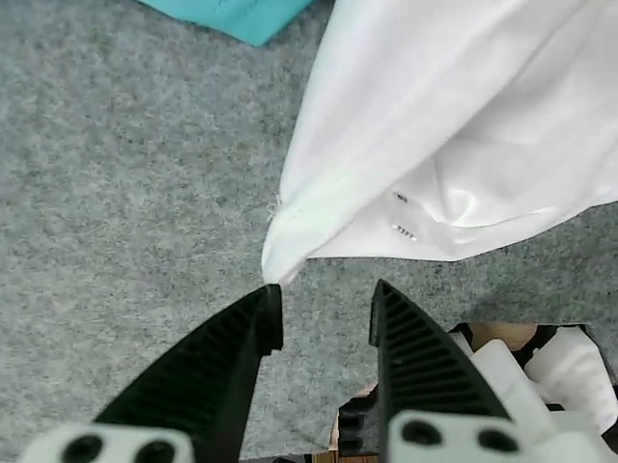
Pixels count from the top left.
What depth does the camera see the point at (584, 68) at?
15.0 cm.

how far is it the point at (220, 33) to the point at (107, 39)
3.9 cm.

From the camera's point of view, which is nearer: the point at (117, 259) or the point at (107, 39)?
The point at (107, 39).

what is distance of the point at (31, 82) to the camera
15.9 cm.

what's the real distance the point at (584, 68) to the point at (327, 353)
15.5 cm.

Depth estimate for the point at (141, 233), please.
18.5 cm.

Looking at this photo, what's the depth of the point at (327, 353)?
21.3 cm.

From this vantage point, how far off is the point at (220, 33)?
15.3 cm.

